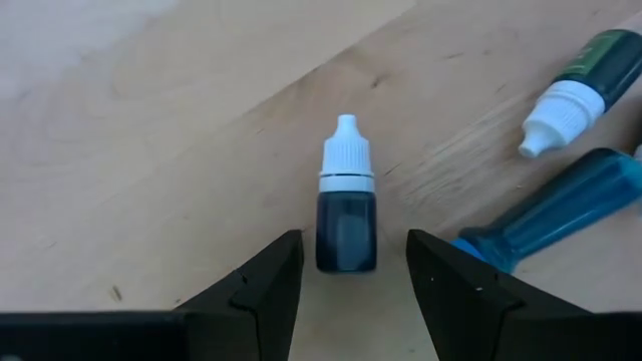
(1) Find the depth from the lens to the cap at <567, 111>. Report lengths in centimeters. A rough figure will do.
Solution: Approximately 10 centimeters.
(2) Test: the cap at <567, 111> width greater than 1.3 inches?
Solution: No.
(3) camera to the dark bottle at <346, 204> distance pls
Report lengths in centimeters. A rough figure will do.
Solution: Approximately 10 centimeters.
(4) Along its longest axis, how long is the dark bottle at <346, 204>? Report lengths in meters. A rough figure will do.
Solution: Approximately 0.05 meters.
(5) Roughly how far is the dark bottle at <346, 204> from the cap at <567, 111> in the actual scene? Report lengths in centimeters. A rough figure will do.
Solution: Approximately 7 centimeters.
